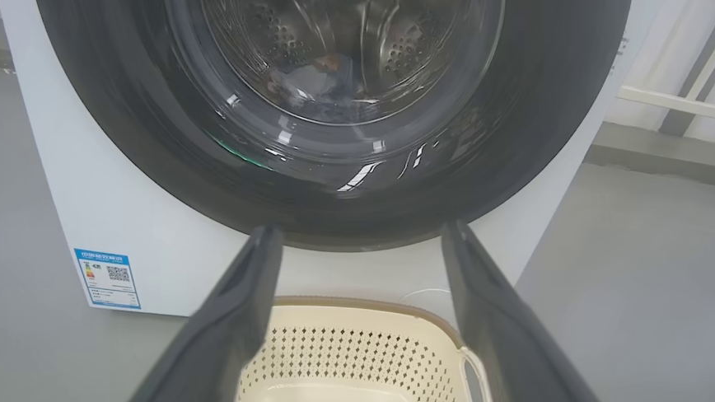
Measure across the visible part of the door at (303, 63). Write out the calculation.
True size: about 44.8 cm
Opposite edges: (61, 63), (608, 63)
Apparent size = 608 - 61 = 547 px
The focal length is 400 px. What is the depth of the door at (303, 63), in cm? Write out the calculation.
Depth = focal length * true size / apparent size = 400 * 44.8 / 547 = 32.8 cm
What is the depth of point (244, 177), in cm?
39.6
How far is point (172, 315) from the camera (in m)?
0.572
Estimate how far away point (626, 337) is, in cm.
68.2
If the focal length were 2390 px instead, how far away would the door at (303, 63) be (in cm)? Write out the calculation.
Depth = focal length * true size / apparent size = 2390 * 44.8 / 547 = 195.7 cm
